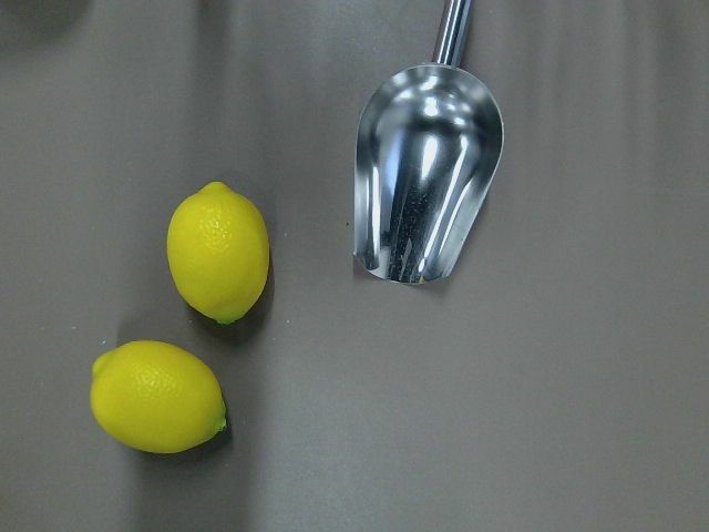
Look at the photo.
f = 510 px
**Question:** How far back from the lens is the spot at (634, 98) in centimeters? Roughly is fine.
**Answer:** about 38 centimeters

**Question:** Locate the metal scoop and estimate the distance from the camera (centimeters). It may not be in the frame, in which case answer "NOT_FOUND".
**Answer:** (428, 184), 35 centimeters

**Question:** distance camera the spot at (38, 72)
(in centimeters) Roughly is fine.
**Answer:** about 38 centimeters

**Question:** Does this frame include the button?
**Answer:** no

